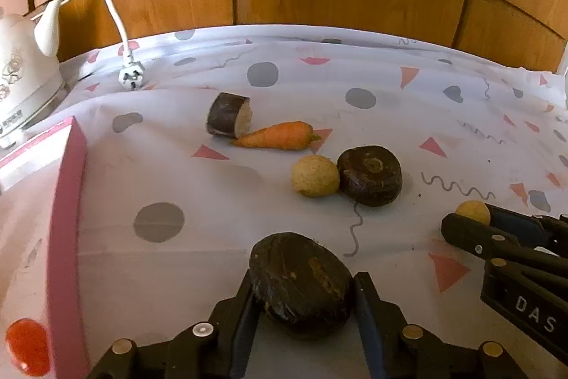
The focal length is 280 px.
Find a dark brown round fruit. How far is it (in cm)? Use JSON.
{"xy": [302, 289], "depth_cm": 9.6}
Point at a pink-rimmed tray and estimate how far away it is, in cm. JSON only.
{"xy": [68, 206], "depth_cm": 11.9}
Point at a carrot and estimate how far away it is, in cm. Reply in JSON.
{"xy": [277, 136], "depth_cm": 18.6}
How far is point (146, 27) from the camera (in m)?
0.31
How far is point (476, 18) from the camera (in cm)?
35.4
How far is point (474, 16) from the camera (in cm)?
35.2
